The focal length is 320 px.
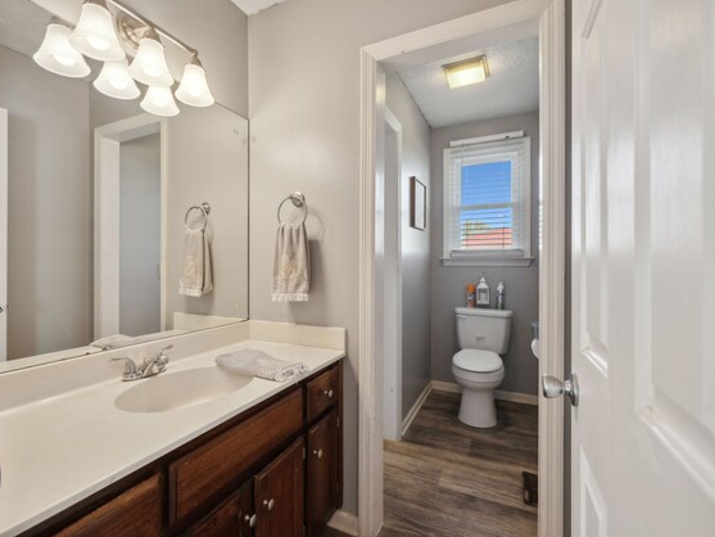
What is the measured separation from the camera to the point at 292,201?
160cm

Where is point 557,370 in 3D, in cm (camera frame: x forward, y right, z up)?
(120, 72, -37)

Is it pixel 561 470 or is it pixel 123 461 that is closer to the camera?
pixel 123 461

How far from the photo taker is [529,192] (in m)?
2.82

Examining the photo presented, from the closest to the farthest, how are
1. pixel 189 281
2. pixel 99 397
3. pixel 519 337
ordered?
pixel 99 397 → pixel 189 281 → pixel 519 337

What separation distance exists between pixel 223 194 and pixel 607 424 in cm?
163

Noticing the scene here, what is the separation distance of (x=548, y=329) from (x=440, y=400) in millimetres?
1925

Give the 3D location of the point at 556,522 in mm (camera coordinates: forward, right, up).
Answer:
(1214, 717, -921)

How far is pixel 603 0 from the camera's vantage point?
543mm

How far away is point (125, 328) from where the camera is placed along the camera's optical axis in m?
1.17

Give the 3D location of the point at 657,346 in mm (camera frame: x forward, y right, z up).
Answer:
(360, 317, -82)

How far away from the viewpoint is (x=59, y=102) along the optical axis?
971 mm

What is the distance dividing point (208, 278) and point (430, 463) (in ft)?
5.61

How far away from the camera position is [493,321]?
2776 millimetres

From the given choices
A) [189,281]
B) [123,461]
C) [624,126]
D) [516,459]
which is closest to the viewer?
[624,126]

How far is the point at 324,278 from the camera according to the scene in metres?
1.55

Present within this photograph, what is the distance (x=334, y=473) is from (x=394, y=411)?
905 millimetres

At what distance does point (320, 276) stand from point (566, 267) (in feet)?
3.29

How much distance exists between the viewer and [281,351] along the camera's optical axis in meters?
1.48

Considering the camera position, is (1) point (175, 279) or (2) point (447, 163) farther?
(2) point (447, 163)

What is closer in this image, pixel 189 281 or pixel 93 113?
pixel 93 113

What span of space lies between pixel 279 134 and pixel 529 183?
86.7 inches

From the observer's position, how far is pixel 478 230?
3.00 meters
